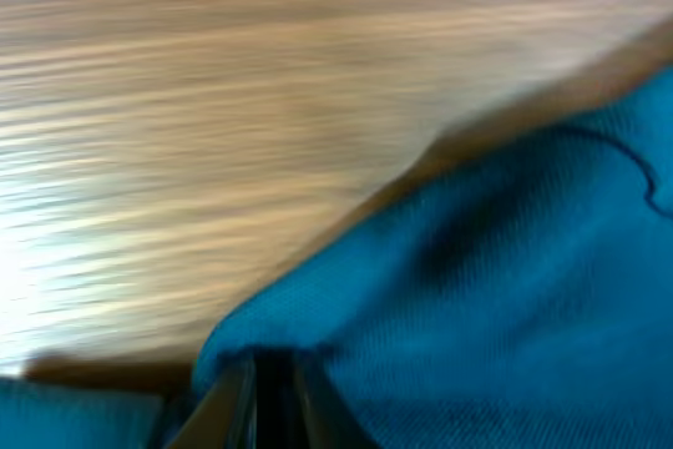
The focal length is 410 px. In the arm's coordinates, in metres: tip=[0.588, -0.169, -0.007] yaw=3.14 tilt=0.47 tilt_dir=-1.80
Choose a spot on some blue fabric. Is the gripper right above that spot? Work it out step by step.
Blue fabric: at (480, 312)
Spot straight below the gripper: (272, 364)
Error right in the image ≈ 0.055 m
Error up in the image ≈ 0.011 m
Image right, in the arm's axes = (cos(yaw), sin(yaw)) = (cos(3.14), sin(3.14)) = (-1.000, 0.002)
Image up, in the arm's axes = (-sin(yaw), cos(yaw)) = (-0.002, -1.000)
Move = error right · image right + error up · image up = 0.055 · (-1.000, 0.002) + 0.011 · (-0.002, -1.000) = (-0.055, -0.011) m
Goal = tip + move = (0.588, -0.169) + (-0.055, -0.011) = (0.533, -0.180) m
Distance to move = √((-0.055)² + (-0.011)²) = 0.056 m
Lined up (within 0.02 m)? 0.056 ≥ 0.02, so no
